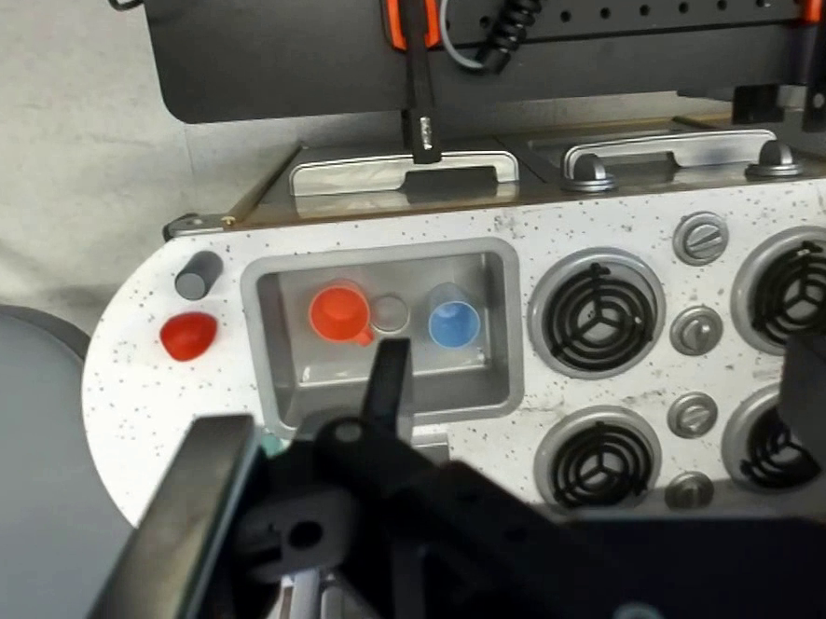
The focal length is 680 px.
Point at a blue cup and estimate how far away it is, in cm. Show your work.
Position in the image: (453, 322)
Edges: (454, 284), (454, 348)
Apparent size = 348 - 284 = 64 px
Actual size: about 6.4 cm
Distance from the camera = focal length * actual size / apparent size = 680 * 6.4 / 64 = 68.0 cm
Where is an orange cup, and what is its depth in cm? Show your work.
Position in the image: (337, 303)
Edges: (341, 280), (341, 341)
Apparent size = 341 - 280 = 61 px
Actual size: about 6.1 cm
Distance from the camera = focal length * actual size / apparent size = 680 * 6.1 / 61 = 68.0 cm
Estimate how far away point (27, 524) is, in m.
0.745
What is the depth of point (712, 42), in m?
0.442
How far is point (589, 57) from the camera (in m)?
0.438
